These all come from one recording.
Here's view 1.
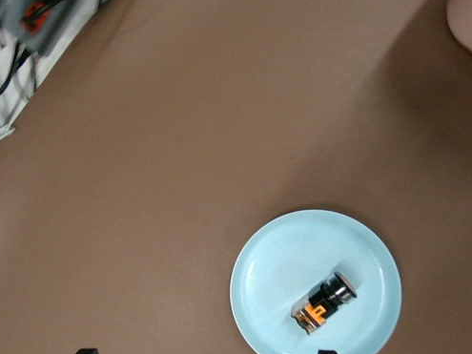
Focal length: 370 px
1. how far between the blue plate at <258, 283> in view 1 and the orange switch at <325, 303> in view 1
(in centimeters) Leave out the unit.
7.9
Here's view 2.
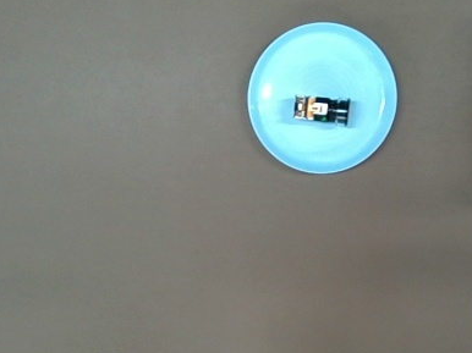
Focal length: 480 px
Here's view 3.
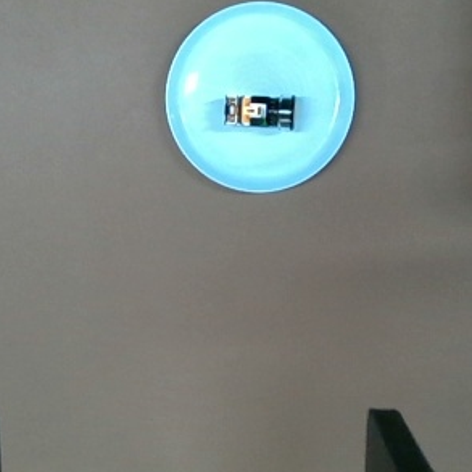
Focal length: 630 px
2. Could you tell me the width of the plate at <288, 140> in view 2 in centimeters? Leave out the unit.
18.8
